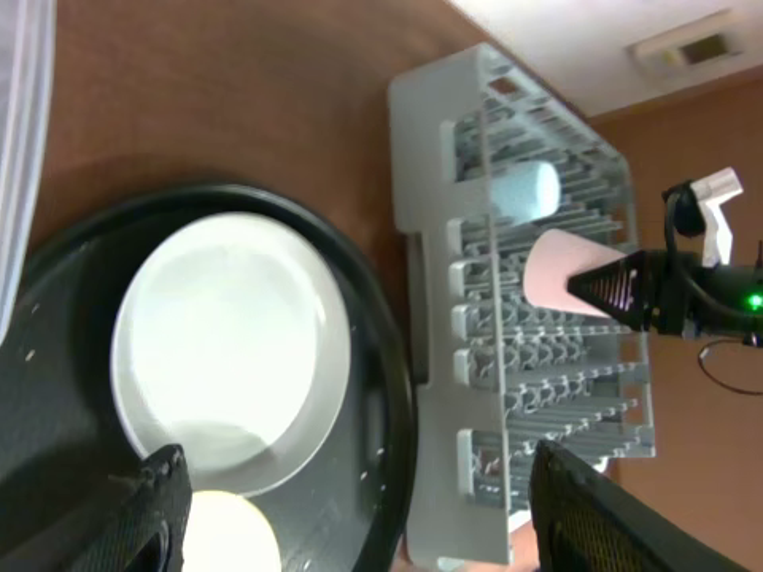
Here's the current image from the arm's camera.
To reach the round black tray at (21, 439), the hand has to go left.
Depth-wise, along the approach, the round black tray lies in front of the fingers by 13 cm.
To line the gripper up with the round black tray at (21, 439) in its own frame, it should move 18 cm left and 11 cm down.
